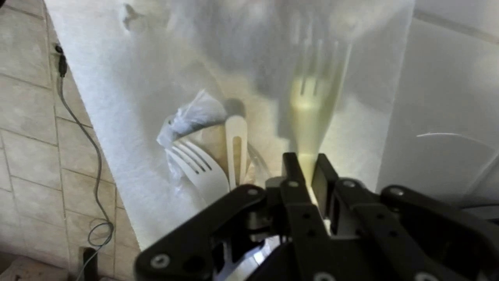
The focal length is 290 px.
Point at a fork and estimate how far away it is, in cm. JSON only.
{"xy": [203, 171], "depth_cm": 19.1}
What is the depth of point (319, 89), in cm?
16.0
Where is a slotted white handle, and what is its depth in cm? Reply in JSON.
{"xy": [236, 126], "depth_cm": 17.3}
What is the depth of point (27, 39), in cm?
120.9
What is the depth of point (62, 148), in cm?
149.2
